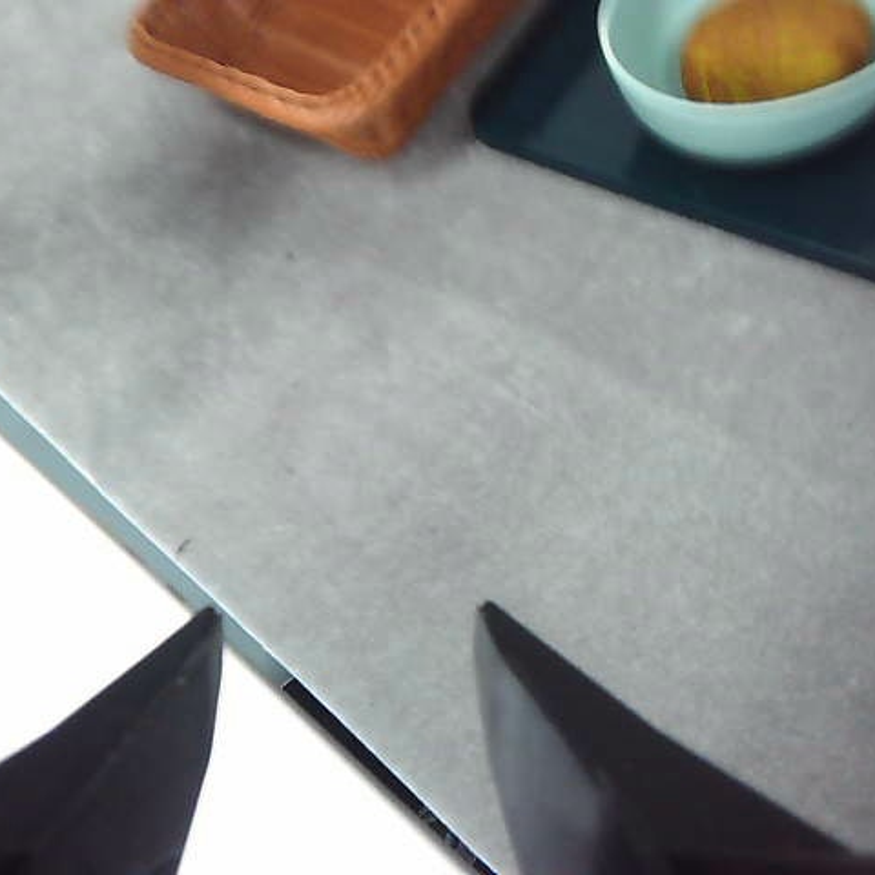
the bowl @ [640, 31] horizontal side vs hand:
right
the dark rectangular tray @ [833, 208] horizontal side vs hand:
right
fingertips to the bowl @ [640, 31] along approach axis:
10.9 inches
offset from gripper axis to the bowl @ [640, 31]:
4.8 inches to the right and 4.1 inches up
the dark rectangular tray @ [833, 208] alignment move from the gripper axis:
7.5 inches to the right and 1.5 inches up
